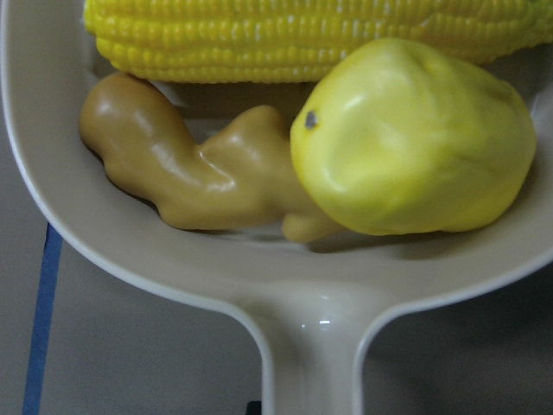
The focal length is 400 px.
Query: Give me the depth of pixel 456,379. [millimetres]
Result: approximately 178 millimetres
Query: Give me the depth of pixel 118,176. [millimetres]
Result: approximately 160 millimetres
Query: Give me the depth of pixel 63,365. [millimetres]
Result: approximately 209 millimetres
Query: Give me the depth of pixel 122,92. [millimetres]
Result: approximately 156 millimetres
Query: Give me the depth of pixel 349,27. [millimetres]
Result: approximately 137 millimetres
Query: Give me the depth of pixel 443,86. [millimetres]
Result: approximately 119 millimetres
